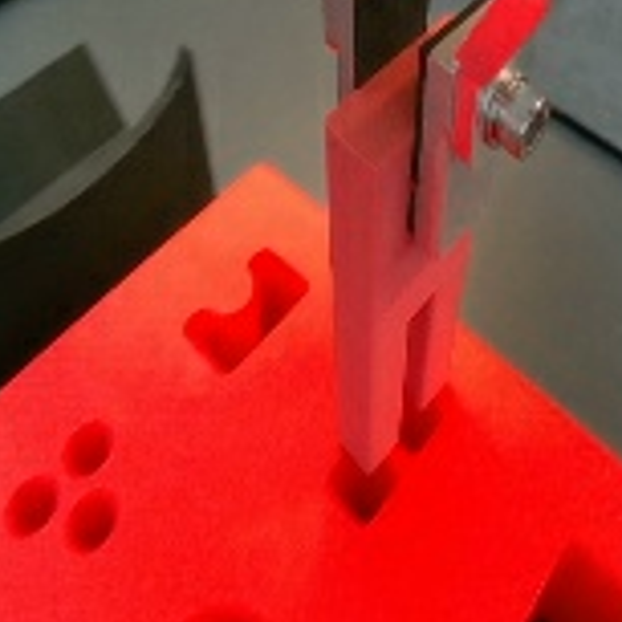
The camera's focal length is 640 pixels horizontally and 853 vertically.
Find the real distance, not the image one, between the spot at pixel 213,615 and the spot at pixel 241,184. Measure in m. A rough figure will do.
Roughly 0.14 m.
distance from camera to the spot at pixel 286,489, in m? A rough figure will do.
About 0.20 m.
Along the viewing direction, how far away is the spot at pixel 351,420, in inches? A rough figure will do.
Close to 7 in.
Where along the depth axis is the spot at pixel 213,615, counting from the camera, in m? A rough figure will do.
That's 0.18 m.
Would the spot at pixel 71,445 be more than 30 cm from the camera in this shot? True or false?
false
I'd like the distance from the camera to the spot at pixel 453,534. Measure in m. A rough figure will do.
It's roughly 0.19 m from the lens.
